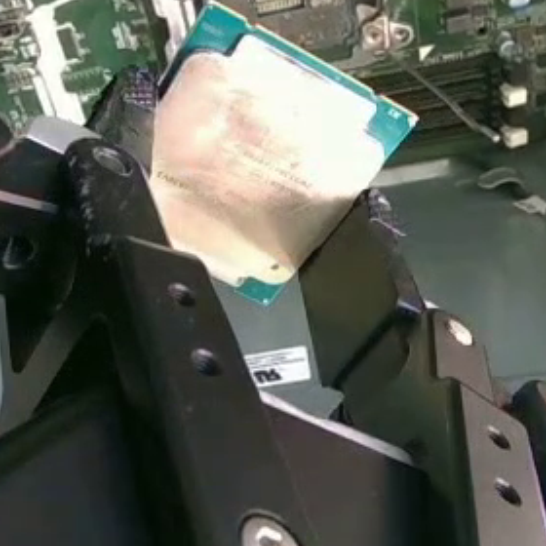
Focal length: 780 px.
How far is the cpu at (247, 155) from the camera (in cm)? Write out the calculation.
Physical size: about 4.2 cm
Opposite edges: (157, 103), (345, 213)
Size in pixels = sqrt((345 - 157)^2 + (213 - 103)^2) = 218 px
Depth = focal length * physical size / size in pixels = 780 * 4.2 / 218 = 15.0 cm
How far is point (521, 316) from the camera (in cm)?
26.8
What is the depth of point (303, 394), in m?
0.262
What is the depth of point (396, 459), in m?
0.091
